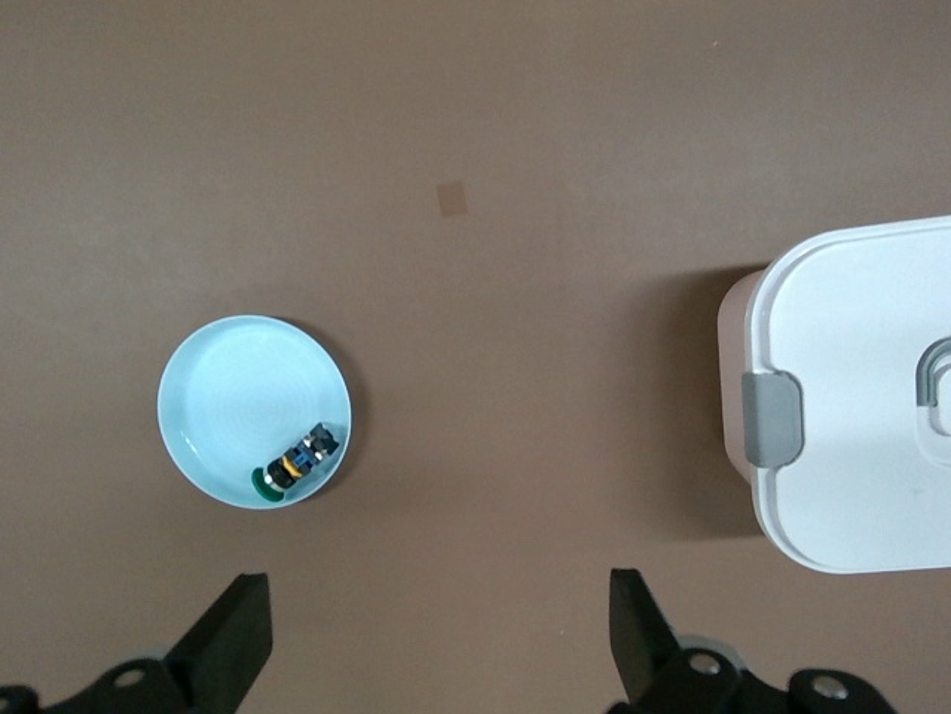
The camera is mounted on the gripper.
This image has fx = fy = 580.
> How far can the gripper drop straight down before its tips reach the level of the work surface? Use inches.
15.0 inches
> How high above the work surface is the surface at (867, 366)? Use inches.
6.0 inches
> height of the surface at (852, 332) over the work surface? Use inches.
6.0 inches
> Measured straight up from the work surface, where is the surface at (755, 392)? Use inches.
6.0 inches
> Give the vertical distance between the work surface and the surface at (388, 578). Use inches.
0.0 inches
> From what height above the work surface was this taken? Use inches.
21.1 inches
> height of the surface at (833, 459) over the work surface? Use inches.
6.0 inches
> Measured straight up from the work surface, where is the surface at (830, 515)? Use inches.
6.0 inches
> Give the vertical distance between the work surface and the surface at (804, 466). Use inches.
6.0 inches
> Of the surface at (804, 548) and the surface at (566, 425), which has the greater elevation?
the surface at (804, 548)
